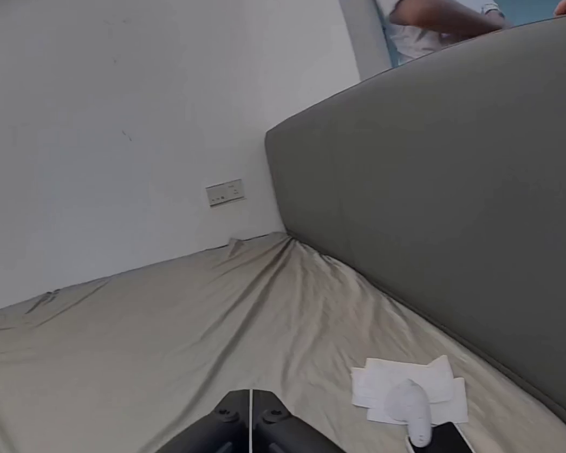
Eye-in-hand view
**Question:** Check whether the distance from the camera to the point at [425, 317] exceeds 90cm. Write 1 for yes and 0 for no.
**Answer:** 0

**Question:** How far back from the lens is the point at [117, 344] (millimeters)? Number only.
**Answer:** 717

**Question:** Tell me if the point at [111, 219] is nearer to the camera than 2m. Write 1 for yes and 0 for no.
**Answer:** 1

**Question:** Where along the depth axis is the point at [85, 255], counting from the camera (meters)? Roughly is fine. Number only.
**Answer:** 1.34

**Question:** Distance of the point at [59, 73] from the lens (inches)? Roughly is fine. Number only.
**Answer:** 46

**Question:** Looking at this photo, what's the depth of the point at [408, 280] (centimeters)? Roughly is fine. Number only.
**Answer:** 63

